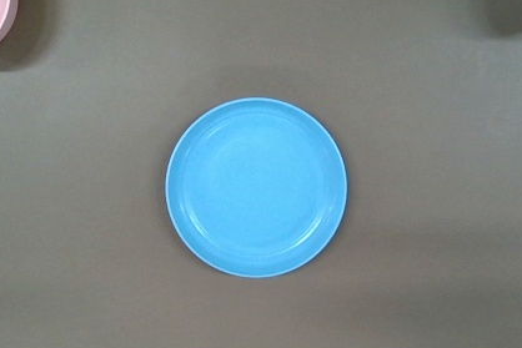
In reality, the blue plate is 20 cm wide.
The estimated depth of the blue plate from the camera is 55 cm.
